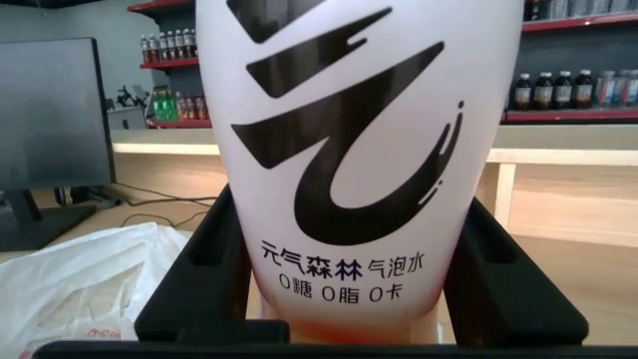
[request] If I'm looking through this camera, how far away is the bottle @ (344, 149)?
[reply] 6.0 centimetres, roughly.
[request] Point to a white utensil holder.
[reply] I don't see the white utensil holder anywhere in the frame.
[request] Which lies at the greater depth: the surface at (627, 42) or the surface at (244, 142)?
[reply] My answer is the surface at (627, 42).
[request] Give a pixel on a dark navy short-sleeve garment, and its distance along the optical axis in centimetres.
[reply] I'd need a view that shows the dark navy short-sleeve garment, and this one doesn't.
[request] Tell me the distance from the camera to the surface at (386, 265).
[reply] Close to 7.4 centimetres.
